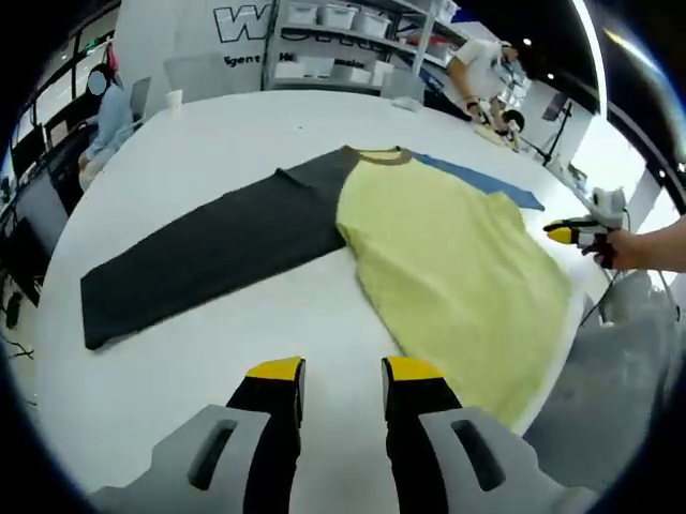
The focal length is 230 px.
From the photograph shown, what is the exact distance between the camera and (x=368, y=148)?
385 millimetres

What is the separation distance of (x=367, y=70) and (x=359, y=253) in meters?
2.643

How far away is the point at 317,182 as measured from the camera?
0.270 meters

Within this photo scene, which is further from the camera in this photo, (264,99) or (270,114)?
(264,99)

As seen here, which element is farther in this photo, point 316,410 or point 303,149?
point 303,149

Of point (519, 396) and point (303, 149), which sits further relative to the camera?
point (303, 149)

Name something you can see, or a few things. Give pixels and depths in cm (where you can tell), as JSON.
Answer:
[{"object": "white cup", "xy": [174, 99]}, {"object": "white table", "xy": [214, 353], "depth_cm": 12.5}]

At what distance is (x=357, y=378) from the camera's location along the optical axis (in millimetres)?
136

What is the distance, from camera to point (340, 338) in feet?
0.500

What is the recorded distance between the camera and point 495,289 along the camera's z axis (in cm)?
20.6

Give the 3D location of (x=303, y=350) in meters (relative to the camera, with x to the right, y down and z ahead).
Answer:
(-0.029, 0.063, 0.142)

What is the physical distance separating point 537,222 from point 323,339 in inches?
20.19

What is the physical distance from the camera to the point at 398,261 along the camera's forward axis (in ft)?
0.657

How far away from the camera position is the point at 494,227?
0.940ft

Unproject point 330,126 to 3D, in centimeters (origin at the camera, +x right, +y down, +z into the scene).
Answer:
(-3.7, -28.5, 44.1)

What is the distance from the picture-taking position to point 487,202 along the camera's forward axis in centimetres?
33.0

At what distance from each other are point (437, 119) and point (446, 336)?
1.037 meters

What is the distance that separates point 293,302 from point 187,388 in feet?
0.341
